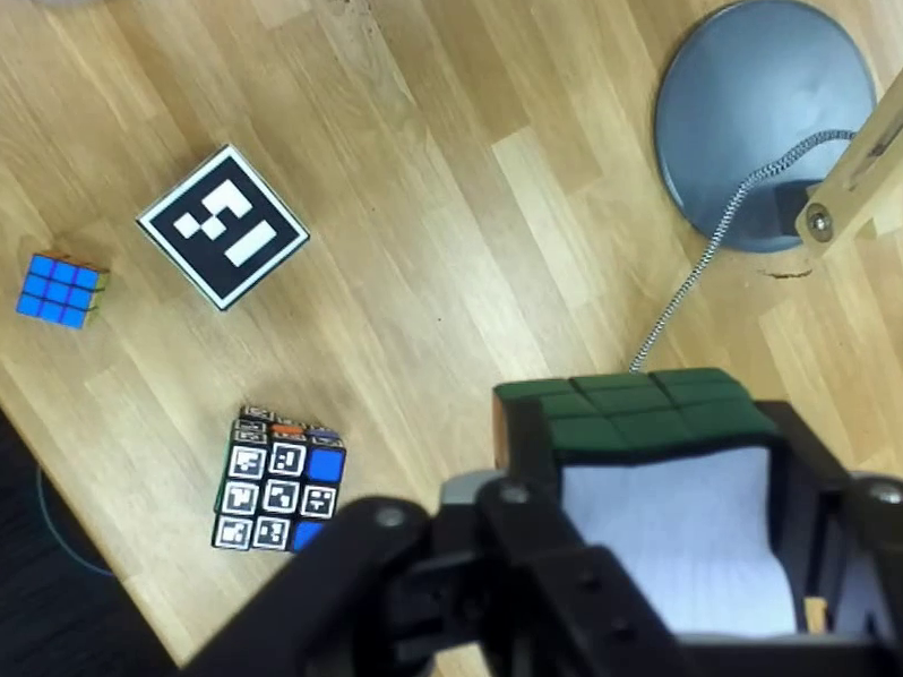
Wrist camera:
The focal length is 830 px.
Operator: In a coordinate system for this image where y increases upward, would the black-and-white marker cube at (223, 226) get a higher y value than the many-coloured puzzle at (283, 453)? Return JSON.
Robot: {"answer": "yes"}
Operator: Which way, left or right, should you tell someone standing in front of the camera and facing it to turn so the black-and-white marker cube at (223, 226) is straight ahead? Return JSON.
Robot: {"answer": "right"}
Operator: To blur out the black-and-white marker cube at (223, 226) for privacy, which half of the image can stay sharp, left or right? Return JSON.
Robot: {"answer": "right"}
Operator: If the image were flipped top to bottom before planning, on which side, right or left, would the many-coloured puzzle appear? Return JSON.
Robot: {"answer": "left"}
